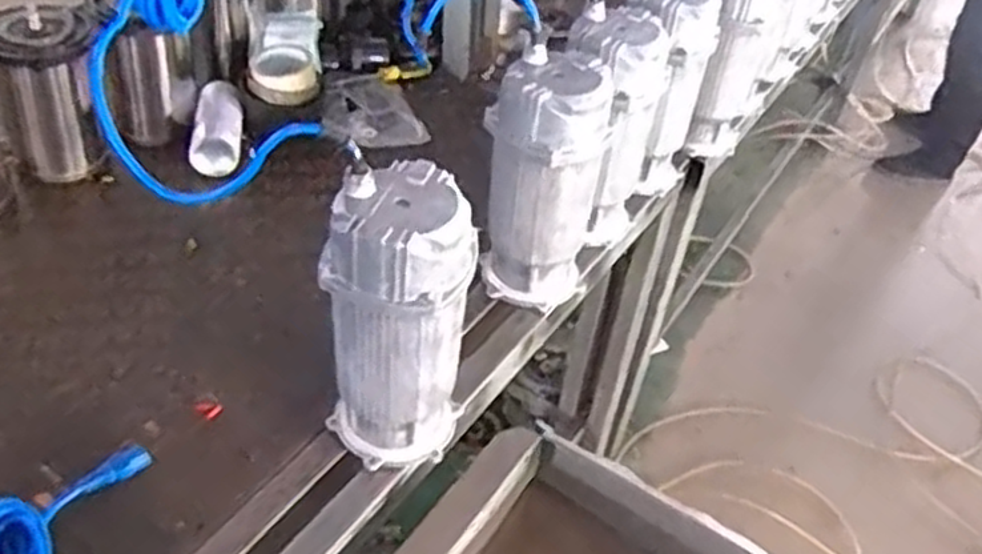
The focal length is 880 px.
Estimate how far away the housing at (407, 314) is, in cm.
86.1
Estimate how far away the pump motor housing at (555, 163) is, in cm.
105.8
